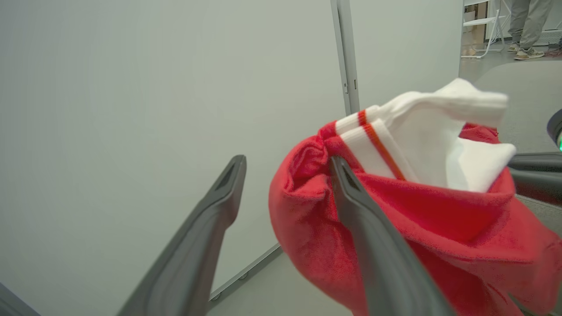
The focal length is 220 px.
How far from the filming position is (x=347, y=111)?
0.786 m

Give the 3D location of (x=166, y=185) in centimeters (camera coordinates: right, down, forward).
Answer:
(-26.1, 7.7, 48.1)

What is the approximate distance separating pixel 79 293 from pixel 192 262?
2.005 feet

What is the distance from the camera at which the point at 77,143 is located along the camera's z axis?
1.212 feet

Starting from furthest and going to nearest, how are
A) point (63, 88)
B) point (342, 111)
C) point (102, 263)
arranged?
point (342, 111)
point (102, 263)
point (63, 88)

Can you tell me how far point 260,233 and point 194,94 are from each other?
0.460 metres

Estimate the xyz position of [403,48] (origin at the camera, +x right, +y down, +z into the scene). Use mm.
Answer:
(517, -436, 883)

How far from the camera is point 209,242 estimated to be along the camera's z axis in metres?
0.067

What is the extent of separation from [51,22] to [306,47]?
0.541 meters

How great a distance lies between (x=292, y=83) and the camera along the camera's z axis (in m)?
0.616

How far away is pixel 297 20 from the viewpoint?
1.884 ft

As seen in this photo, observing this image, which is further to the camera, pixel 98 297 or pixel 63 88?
pixel 98 297

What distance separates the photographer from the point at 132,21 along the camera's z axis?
14.51 inches

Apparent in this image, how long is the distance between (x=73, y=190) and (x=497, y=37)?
420.6 centimetres

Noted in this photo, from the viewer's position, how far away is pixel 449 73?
118.9 centimetres

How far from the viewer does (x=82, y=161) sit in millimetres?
381

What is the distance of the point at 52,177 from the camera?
36.0cm

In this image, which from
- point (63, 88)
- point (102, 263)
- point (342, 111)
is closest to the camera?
point (63, 88)

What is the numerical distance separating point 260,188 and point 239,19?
44.2 cm

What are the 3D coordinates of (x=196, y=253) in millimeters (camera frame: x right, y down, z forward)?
(-25, 30, 62)

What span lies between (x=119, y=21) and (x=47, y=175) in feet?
0.989

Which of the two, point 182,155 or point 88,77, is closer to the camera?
point 88,77

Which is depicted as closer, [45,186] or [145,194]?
[45,186]
